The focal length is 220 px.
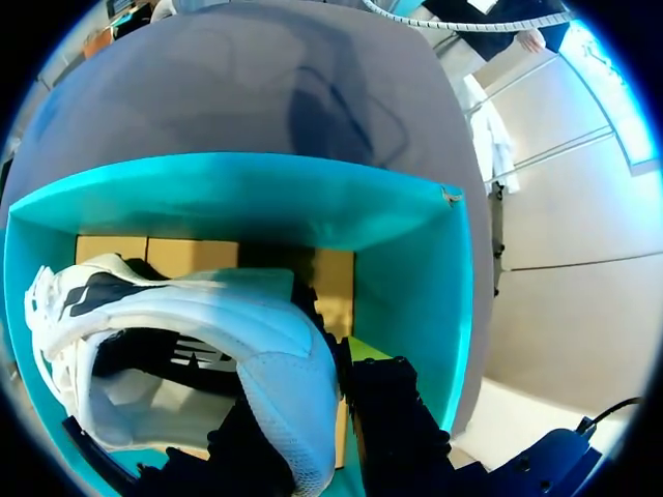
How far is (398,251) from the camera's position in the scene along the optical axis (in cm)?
13.1

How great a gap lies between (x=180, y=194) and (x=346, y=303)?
0.169m

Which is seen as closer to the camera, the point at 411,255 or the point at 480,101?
the point at 411,255

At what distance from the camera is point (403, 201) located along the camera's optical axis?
85 millimetres

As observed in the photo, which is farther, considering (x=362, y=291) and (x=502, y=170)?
(x=502, y=170)

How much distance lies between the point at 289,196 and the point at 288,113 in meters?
0.196

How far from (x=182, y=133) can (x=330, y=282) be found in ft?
0.799

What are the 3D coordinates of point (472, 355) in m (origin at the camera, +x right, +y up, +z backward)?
(0.210, -0.151, -0.247)

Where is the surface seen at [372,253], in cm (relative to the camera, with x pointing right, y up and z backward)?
(3.3, 0.0, -17.0)

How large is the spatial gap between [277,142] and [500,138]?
1.709 meters

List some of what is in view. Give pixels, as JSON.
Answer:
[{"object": "shoe", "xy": [208, 310]}]

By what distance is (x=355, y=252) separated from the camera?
20.8 centimetres

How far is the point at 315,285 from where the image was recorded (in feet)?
0.656

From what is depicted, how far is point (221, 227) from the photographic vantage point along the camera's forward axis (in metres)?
0.136

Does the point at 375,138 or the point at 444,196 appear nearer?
the point at 444,196

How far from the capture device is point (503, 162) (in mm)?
1132

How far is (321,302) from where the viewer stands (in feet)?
0.656

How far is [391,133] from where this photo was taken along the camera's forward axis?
0.814 feet
